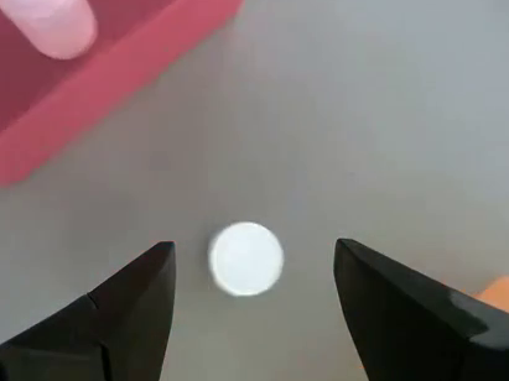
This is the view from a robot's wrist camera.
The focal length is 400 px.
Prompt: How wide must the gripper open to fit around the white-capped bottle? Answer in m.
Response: 0.038 m

